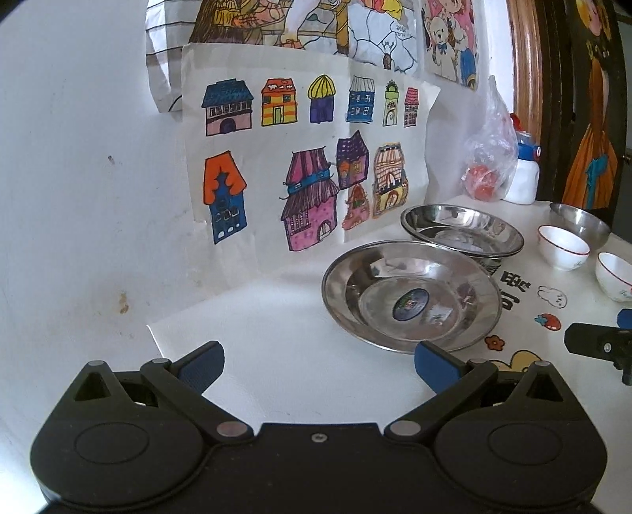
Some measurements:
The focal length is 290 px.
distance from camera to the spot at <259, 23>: 0.197 m.
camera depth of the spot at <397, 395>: 0.181 m.
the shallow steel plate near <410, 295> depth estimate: 0.272 m.
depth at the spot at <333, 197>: 0.343 m.
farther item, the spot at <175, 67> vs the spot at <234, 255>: The spot at <234, 255>.
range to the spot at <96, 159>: 0.166 m.
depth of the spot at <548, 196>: 0.713 m.
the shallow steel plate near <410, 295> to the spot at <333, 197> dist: 0.149 m.
